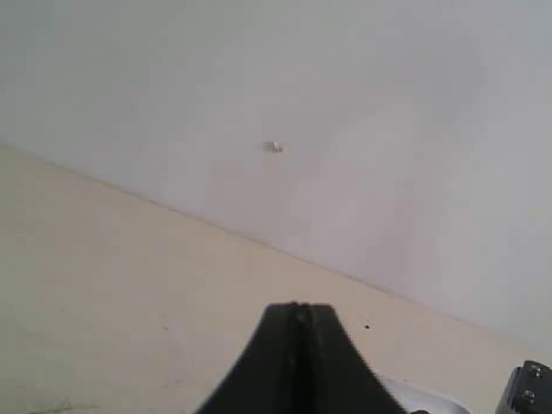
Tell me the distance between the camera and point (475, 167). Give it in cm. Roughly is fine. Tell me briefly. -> Point (475, 167) appears at a camera distance of 72 cm.
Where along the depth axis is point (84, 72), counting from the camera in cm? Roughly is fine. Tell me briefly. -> Point (84, 72) has a depth from the camera of 63 cm.
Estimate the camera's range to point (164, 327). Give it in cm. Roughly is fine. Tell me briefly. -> The z-distance from the camera to point (164, 327) is 51 cm.
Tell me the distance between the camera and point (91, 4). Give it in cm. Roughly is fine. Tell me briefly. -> Judging by eye, point (91, 4) is 60 cm from the camera.
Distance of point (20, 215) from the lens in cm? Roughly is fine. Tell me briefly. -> The z-distance from the camera to point (20, 215) is 55 cm.
